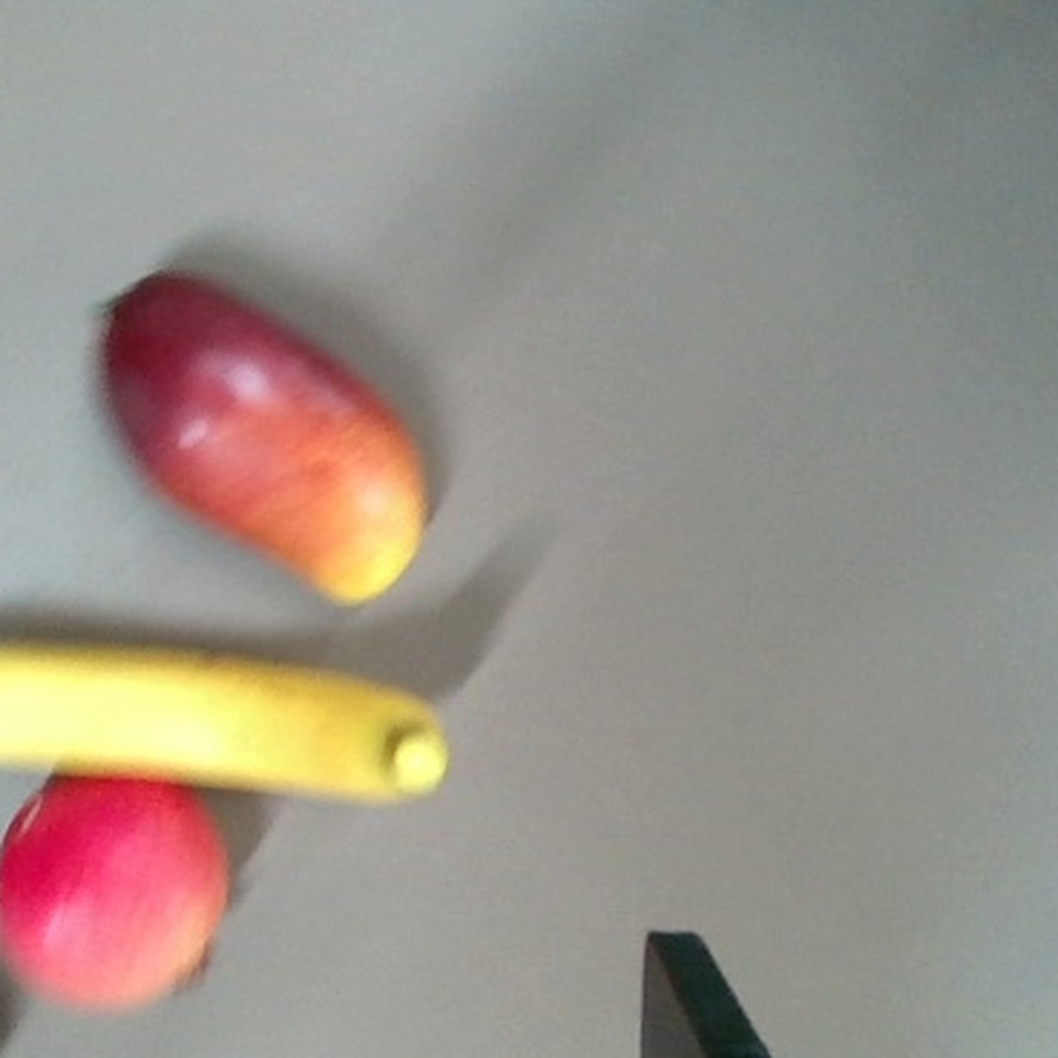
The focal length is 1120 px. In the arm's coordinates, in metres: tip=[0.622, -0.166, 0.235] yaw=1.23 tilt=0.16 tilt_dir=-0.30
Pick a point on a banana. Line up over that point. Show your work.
Banana: at (165, 723)
Spot straight below the gripper: (348, 603)
Offset right in the picture: about -0.061 m
Offset up in the picture: about -0.040 m
Picture right, in the arm's axes = (cos(yaw), sin(yaw)) = (cos(1.23), sin(1.23)) = (0.334, 0.942)
Picture up, in the arm's axes = (-sin(yaw), cos(yaw)) = (-0.942, 0.334)
Move = offset right * picture right + offset up * picture up = -0.061 * (0.334, 0.942) + (-0.040) * (-0.942, 0.334) = (0.017, -0.071) m
New position = tip + move = (0.622, -0.166) + (0.017, -0.071) = (0.639, -0.237) m
Distance to move = sqrt(0.017^2 + (-0.071)^2) = 0.073 m
Lined up before the move (within 0.02 m)? 0.073 >= 0.02, so no
